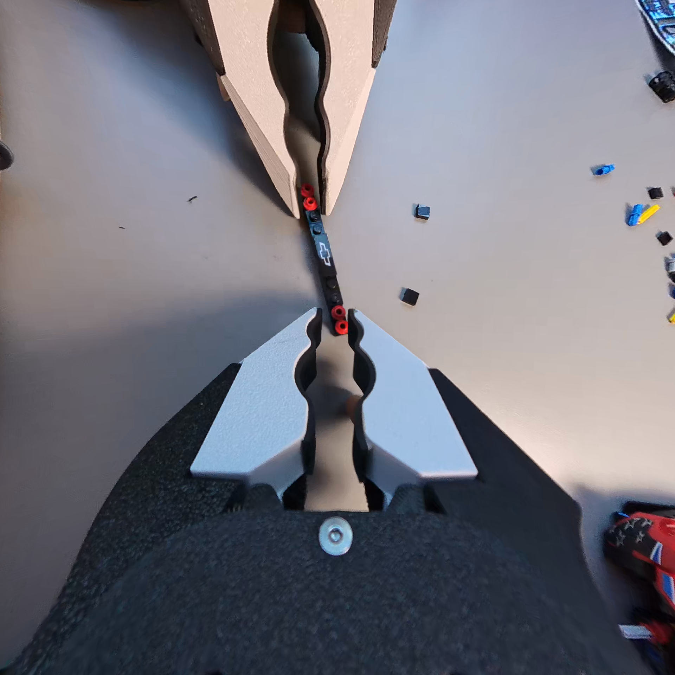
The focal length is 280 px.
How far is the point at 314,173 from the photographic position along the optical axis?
170 millimetres

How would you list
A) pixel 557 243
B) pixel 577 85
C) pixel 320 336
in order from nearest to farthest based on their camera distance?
pixel 320 336 < pixel 557 243 < pixel 577 85

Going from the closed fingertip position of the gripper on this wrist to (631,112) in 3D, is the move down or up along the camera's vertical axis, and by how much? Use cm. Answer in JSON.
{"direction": "up", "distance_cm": 16.4}

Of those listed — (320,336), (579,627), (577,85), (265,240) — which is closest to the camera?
(579,627)

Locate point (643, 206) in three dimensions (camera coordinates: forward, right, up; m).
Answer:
(0.213, 0.231, 0.099)

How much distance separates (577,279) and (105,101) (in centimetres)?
30.5

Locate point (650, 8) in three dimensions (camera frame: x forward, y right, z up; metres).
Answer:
(0.244, 0.270, 0.284)

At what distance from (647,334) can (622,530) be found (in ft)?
0.425

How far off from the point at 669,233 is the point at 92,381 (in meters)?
0.388

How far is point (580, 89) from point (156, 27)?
29.8 centimetres

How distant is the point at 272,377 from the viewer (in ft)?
0.295

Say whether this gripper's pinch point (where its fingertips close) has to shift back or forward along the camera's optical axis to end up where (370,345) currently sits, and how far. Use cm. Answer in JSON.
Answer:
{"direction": "back", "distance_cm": 4.7}

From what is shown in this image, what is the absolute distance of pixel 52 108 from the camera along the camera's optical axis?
0.148m

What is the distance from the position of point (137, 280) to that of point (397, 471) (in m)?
0.152

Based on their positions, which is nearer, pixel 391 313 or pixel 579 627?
pixel 579 627

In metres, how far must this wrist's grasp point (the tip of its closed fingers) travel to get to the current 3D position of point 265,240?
0.057

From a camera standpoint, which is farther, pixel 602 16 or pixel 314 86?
pixel 602 16

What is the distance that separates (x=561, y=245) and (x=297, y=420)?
0.726 ft

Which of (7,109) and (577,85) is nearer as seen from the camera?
(7,109)

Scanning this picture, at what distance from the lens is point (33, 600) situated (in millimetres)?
119

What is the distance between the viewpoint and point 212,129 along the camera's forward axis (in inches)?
6.38

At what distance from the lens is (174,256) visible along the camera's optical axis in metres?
0.149

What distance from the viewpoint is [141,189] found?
150 mm

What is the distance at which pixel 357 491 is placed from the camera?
0.487 ft

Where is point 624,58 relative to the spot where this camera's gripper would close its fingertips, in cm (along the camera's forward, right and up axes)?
(8.0, 23.5, 21.4)

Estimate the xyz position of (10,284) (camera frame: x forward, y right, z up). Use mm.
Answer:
(133, -154, 25)

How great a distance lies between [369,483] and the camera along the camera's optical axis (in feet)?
0.490
